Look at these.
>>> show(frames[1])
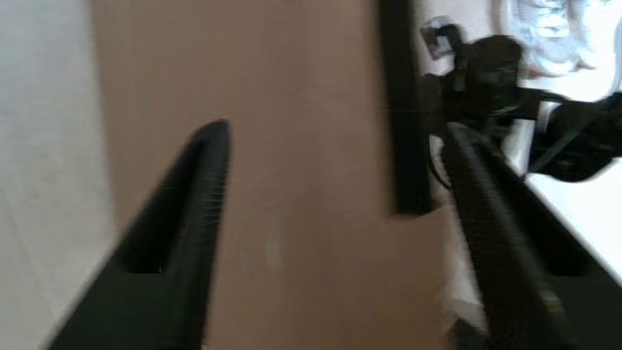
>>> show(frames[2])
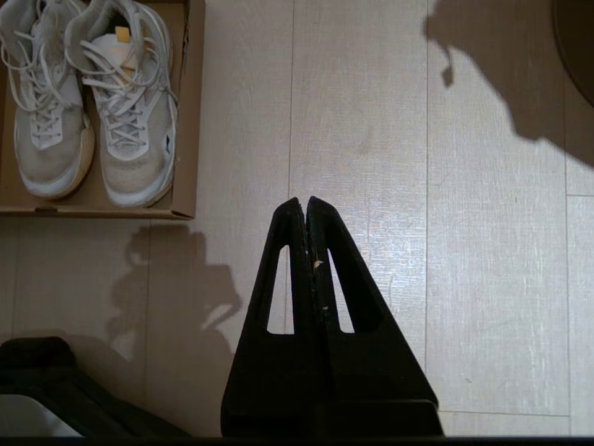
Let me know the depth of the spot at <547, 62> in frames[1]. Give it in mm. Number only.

773

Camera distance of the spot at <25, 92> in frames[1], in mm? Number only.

526

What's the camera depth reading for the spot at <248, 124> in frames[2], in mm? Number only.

597

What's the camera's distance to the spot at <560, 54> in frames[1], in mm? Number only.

787

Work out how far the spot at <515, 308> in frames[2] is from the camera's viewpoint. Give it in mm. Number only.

597

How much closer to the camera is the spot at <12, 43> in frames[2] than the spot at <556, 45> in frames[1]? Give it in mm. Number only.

284

